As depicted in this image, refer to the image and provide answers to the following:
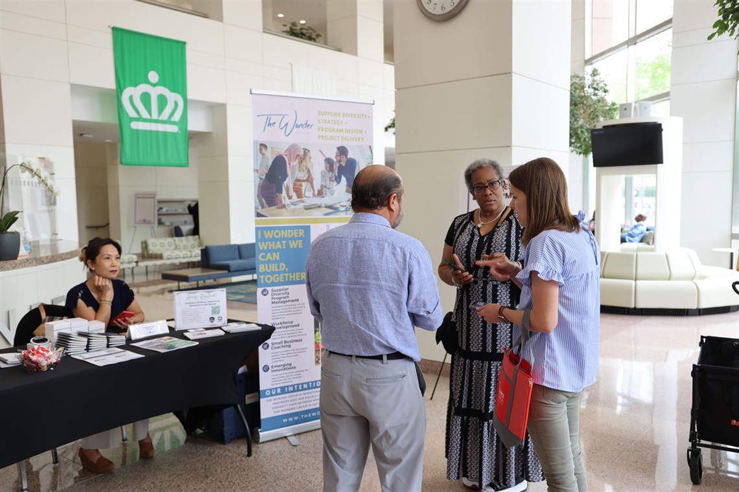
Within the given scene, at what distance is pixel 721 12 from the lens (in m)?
2.97

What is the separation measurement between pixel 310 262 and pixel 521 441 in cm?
102

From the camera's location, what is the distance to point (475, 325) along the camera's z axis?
112 inches

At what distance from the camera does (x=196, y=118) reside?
1271 cm

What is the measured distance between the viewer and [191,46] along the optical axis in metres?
11.8

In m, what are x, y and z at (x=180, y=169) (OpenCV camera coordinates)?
(-5.61, -2.28, 16.77)

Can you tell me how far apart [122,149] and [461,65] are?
7.99m

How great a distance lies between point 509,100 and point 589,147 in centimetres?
707

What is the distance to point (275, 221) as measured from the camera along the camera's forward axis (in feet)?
12.1

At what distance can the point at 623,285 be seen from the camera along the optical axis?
7.97 m

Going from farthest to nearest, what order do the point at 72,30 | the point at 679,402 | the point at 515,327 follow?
the point at 72,30
the point at 679,402
the point at 515,327

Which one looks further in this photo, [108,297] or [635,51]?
[635,51]

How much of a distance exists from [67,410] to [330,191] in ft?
6.75

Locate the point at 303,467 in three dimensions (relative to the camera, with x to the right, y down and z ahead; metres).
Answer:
(-0.39, 1.30, 3.31)

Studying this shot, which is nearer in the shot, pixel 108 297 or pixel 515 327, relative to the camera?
pixel 515 327

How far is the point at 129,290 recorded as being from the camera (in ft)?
12.4

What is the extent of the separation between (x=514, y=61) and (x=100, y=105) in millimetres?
8996

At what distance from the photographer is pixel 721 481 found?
3.09 meters

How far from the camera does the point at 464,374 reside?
2.90m

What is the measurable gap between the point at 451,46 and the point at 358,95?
10.9 meters

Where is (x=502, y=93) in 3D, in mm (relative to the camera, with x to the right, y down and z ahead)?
(1076, -1233, 4566)

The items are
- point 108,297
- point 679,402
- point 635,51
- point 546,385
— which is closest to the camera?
point 546,385

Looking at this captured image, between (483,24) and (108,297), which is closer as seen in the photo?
(108,297)
